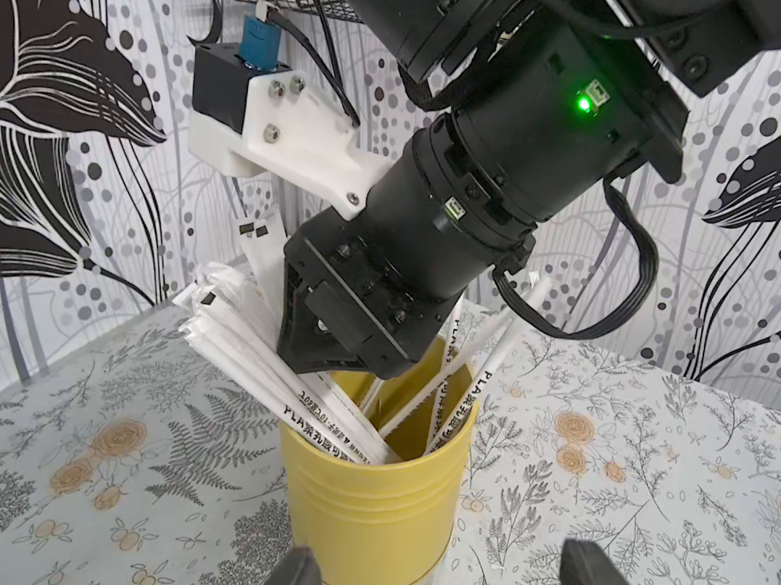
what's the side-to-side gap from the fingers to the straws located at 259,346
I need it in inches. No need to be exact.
Estimate: 3 in left.
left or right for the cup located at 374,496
Left.
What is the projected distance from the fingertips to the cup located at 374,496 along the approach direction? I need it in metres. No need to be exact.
The cup located at 374,496 is 0.11 m ahead.
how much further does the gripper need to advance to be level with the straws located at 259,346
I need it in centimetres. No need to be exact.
13 cm from the fingertips.
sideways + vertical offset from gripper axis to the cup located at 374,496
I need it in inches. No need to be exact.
Go 1 in left and 4 in down.
